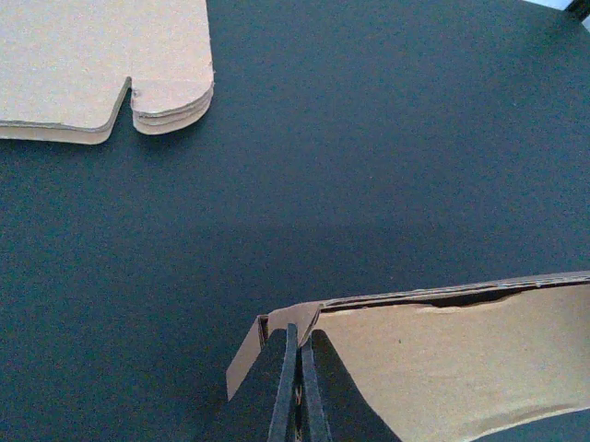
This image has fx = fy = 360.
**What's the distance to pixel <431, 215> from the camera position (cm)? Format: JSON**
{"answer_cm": 29.4}

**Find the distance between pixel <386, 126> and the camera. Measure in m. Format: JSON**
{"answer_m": 0.331}

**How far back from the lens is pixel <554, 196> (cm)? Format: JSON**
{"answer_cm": 35.7}

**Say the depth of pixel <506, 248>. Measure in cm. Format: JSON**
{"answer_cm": 30.1}

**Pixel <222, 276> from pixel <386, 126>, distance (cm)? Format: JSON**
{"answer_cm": 20.9}

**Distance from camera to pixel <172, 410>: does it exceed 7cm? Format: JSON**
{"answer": true}

